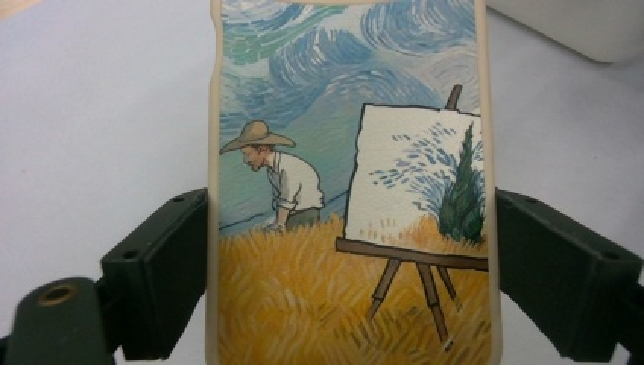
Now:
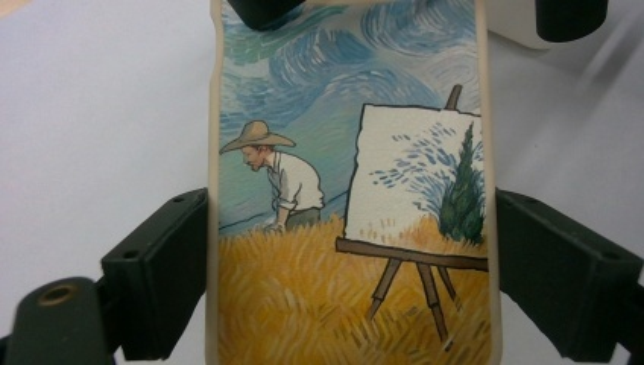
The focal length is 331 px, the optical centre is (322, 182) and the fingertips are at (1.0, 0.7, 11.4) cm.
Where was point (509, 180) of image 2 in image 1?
[566, 191]
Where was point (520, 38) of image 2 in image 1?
[585, 50]
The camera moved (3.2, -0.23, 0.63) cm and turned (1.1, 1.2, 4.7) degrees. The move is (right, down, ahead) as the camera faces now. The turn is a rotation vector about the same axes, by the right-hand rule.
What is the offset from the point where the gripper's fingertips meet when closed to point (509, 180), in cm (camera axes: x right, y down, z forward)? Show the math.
Same point in image 1: (566, 191)
Lens distortion: small
Corrected for the turn = (566, 191) rotated by (-1.1, -1.2, -4.7) degrees = (556, 178)
Shift in x = 556 - 509 = 47 px
Pixels from centre = 556 - 322 = 234 px
Depth = (focal length * move right - pixels from centre * move ahead) / shift = (331 * 3.2 - 234 * 0.63) / 47 = (1059.2 - 147.42) / 47 = 911.78 / 47 = 19.4 cm
Right of the camera: about 11.1 cm
Down from the camera: about -0.2 cm
Offset = (right, down, depth) - fingertips = (11.1, -0.2, 19.4) - (1.0, 0.7, 11.4) = (10.1, -0.9, 8.0) cm
Between the fingers? no
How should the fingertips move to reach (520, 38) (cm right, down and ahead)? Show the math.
Same point in image 1: (585, 50)
Lens distortion: small
Corrected for the turn = (585, 50) rotated by (-1.1, -1.2, -4.7) degrees = (561, 39)
Shift in x = 561 - 520 = 41 px
Pixels from centre = 561 - 322 = 239 px
Depth = (focal length * move right - pixels from centre * move ahead) / shift = (331 * 3.2 - 239 * 0.63) / 41 = (1059.2 - 150.57) / 41 = 908.63 / 41 = 22.2 cm
Right of the camera: about 13.4 cm
Down from the camera: about -9.8 cm
Offset = (right, down, depth) - fingertips = (13.4, -9.8, 22.2) - (1.0, 0.7, 11.4) = (12.4, -10.5, 10.8) cm
Between the fingers? no
